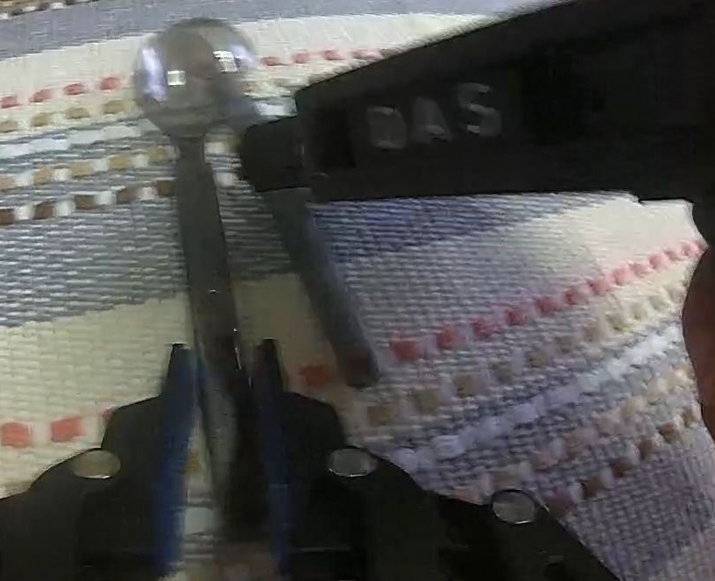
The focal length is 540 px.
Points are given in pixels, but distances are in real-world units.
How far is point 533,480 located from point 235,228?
11.4 centimetres

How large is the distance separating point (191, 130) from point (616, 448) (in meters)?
0.171

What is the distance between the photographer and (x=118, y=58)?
183 mm

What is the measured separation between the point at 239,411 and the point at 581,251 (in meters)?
0.133

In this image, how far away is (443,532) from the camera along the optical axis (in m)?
0.075

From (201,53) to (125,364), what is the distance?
110 mm

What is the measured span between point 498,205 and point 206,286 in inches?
4.19

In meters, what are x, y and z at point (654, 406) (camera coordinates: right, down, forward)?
(0.103, 0.041, 0.161)

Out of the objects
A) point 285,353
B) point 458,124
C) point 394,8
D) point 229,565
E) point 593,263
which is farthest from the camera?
point 394,8

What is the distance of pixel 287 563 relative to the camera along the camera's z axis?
7.1 centimetres

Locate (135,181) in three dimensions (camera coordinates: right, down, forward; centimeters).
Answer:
(-6.9, -3.4, 15.6)

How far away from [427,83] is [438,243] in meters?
0.111

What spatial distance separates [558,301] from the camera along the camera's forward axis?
172mm

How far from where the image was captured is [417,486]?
80 millimetres

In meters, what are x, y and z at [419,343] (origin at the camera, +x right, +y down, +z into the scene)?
(0.018, 0.015, 0.152)

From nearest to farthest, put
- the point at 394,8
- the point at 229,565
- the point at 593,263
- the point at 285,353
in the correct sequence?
the point at 229,565 < the point at 285,353 < the point at 593,263 < the point at 394,8

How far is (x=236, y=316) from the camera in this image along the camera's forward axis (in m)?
0.137

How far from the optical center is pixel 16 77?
167 mm

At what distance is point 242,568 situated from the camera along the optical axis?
0.110 meters

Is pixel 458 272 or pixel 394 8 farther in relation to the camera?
pixel 394 8

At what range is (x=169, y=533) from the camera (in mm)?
69

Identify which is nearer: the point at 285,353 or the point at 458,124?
the point at 458,124
